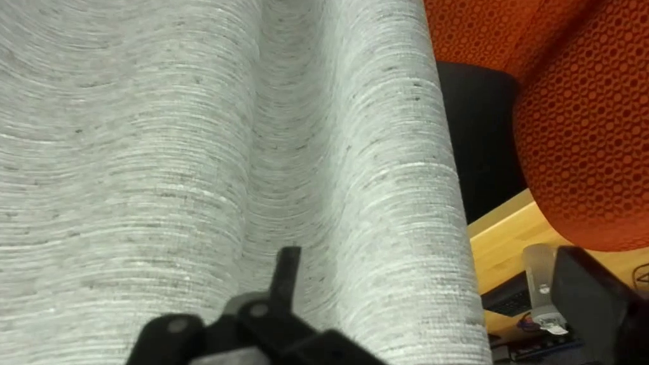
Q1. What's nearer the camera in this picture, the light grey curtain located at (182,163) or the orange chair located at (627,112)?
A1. The light grey curtain.

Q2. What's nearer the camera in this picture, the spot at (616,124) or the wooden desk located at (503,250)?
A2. The spot at (616,124).

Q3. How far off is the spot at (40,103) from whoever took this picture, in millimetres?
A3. 278 millimetres.

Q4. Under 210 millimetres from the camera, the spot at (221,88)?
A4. No.

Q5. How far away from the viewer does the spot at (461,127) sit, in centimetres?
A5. 99.0 centimetres.

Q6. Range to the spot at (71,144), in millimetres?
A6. 270 millimetres.

